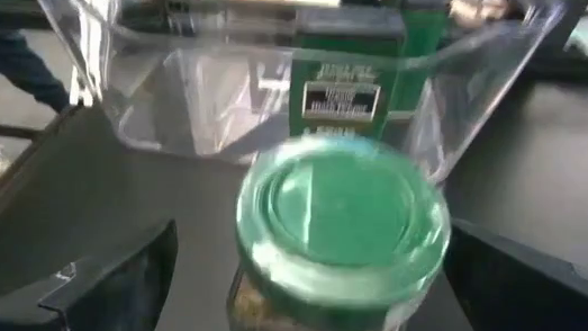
viewer distance to the spot at x=316, y=191 (inches) ... 3
range to the spot at x=575, y=29 (inches) ... 13
the spot at x=387, y=182 z-depth (inches) ... 3
